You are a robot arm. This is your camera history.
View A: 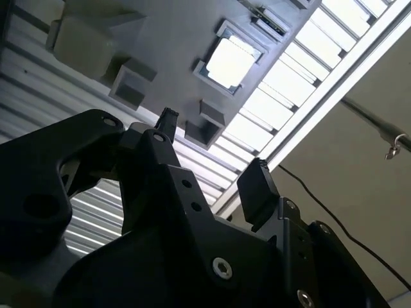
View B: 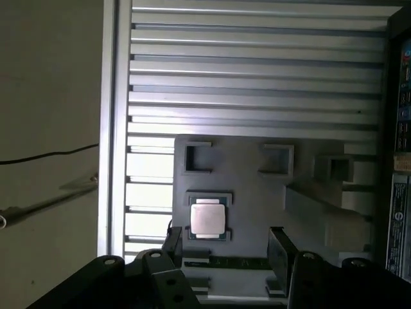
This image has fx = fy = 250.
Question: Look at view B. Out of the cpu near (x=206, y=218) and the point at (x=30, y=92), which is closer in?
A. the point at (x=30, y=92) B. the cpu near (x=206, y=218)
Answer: B. the cpu near (x=206, y=218)

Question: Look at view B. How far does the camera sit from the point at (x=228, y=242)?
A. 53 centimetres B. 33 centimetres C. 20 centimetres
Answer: B. 33 centimetres

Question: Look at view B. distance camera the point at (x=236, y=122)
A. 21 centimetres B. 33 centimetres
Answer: B. 33 centimetres

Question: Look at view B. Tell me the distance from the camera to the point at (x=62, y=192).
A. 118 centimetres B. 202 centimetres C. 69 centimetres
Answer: A. 118 centimetres

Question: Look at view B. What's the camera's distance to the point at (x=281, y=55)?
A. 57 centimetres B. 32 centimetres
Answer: B. 32 centimetres

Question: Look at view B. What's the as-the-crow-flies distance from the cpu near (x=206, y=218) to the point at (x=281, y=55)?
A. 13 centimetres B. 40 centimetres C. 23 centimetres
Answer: C. 23 centimetres

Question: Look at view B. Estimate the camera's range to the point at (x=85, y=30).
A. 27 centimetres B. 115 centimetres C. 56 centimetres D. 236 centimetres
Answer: B. 115 centimetres

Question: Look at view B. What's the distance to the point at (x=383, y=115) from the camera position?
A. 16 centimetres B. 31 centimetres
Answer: B. 31 centimetres

